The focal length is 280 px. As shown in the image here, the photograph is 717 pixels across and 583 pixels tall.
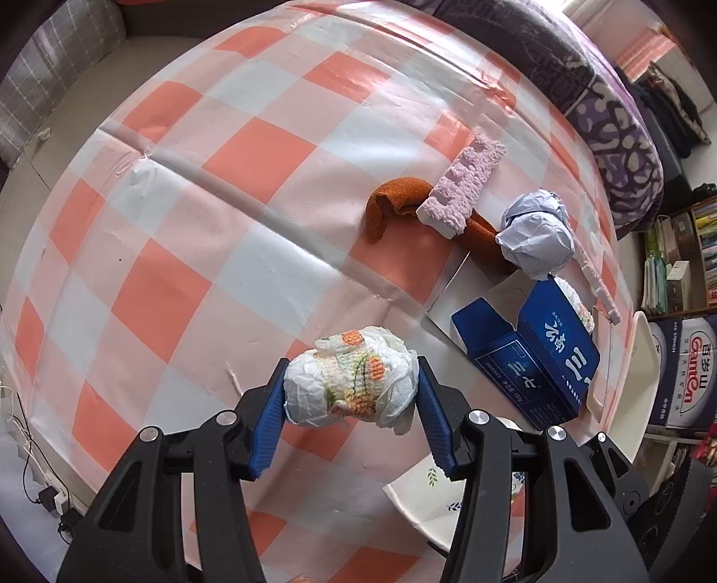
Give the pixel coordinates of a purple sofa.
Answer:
(618, 148)

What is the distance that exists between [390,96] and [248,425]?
0.236 metres

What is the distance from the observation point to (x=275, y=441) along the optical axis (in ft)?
0.275

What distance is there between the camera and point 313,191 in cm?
15.7

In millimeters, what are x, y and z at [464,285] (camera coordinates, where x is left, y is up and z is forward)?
(-73, 8, 171)

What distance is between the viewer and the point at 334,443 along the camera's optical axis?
5.60 inches

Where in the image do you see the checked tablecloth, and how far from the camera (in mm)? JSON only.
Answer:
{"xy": [251, 162], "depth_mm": 152}

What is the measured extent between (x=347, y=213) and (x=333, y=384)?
10.3 centimetres

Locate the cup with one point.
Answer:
(426, 489)

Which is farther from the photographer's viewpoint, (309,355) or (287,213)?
(287,213)

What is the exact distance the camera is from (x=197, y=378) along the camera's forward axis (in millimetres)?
132

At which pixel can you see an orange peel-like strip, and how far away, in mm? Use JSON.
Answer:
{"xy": [390, 202], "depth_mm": 142}

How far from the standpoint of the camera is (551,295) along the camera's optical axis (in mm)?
146

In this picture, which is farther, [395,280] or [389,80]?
[389,80]

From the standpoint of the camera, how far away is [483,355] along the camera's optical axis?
6.08 inches

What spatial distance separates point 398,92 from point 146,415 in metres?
0.297

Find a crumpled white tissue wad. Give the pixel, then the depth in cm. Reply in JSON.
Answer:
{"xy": [350, 385], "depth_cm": 9.6}

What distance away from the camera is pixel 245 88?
15.7cm

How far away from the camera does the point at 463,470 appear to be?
61mm

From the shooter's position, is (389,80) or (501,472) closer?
(501,472)

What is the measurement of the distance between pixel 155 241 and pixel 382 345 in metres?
0.144

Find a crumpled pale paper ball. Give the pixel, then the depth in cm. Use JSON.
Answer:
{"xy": [535, 239], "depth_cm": 11.6}

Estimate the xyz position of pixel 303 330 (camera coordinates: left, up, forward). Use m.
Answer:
(0.027, -0.018, 0.148)
